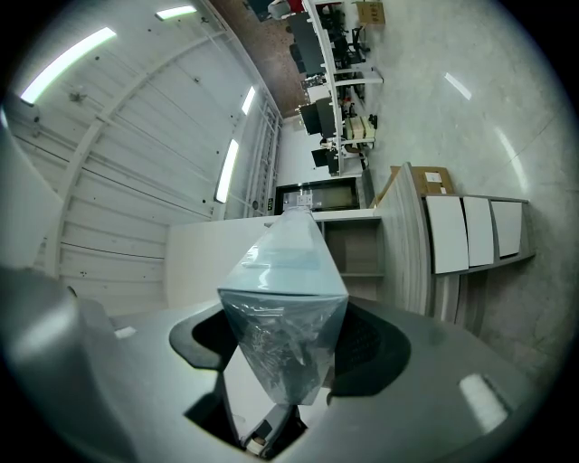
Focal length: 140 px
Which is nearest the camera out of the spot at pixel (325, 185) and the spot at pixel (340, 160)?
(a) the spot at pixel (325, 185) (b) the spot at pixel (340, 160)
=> (b)
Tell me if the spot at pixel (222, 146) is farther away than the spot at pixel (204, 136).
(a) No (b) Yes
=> (b)
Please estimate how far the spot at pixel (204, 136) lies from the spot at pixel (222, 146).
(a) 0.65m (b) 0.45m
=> (b)
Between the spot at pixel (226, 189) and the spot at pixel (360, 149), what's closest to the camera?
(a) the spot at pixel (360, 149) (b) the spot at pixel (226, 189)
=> (b)
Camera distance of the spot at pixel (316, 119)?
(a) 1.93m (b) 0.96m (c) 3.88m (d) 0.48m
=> (a)
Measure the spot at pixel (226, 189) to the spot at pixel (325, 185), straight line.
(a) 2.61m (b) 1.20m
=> (a)
